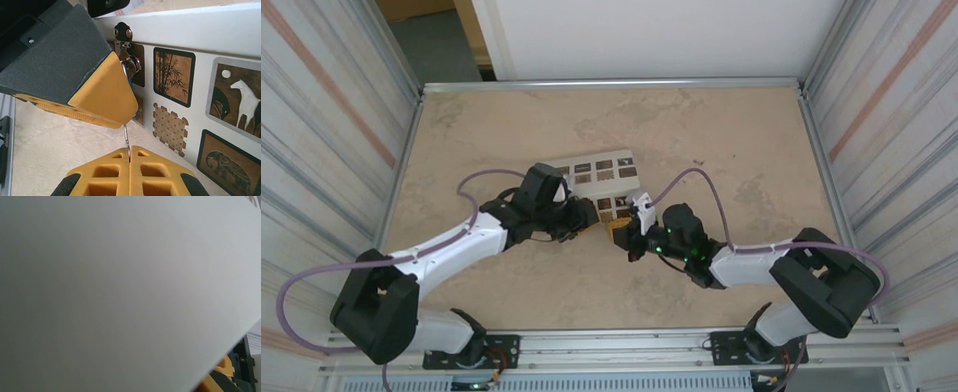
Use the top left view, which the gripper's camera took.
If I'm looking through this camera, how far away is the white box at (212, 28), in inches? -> The distance between the lens and the white box at (212, 28) is 2.3 inches.
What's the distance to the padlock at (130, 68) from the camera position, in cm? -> The depth of the padlock at (130, 68) is 11.1 centimeters.
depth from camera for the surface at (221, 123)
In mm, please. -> From where the picture was taken, the surface at (221, 123) is about 68 millimeters away.
